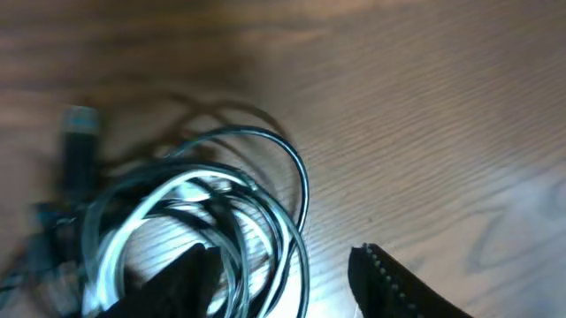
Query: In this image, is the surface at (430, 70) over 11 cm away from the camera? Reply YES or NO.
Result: YES
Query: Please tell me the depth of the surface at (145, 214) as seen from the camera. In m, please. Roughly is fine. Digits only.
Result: 0.14
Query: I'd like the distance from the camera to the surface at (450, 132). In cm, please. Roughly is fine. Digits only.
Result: 21
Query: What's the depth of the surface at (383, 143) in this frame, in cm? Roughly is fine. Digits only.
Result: 20
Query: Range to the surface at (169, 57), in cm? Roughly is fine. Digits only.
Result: 15
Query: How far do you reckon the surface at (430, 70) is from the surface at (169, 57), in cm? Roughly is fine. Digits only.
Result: 17
